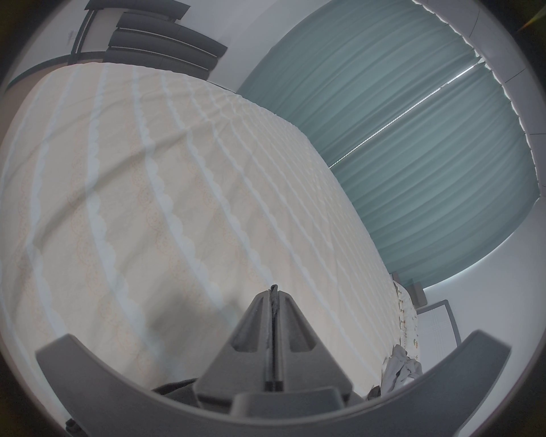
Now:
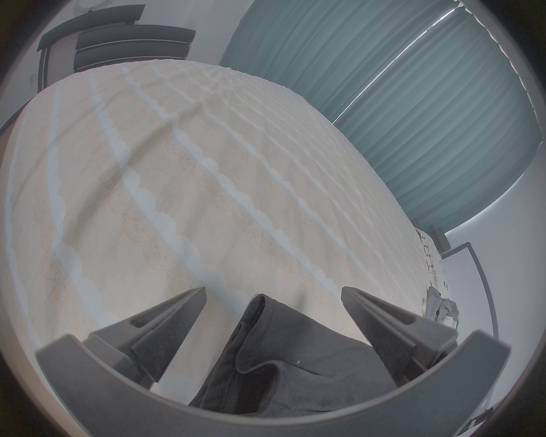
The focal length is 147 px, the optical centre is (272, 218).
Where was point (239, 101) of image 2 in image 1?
[230, 133]
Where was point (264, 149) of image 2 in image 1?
[233, 192]
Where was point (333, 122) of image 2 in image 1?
[330, 166]
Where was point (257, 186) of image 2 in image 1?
[206, 233]
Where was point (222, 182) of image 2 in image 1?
[171, 224]
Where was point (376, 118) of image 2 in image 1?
[372, 169]
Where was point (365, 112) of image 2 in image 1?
[363, 162]
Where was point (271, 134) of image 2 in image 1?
[248, 175]
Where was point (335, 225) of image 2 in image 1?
[287, 283]
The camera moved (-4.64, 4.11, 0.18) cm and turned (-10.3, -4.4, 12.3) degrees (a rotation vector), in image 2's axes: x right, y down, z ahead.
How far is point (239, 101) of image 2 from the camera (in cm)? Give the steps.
Match in image 1: (230, 133)
Lens distortion: too large to triangulate
Estimated depth ≈ 28.8 cm
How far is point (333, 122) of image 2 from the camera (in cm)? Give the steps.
Match in image 1: (330, 166)
Lens distortion: too large to triangulate
Estimated depth ≈ 118.3 cm
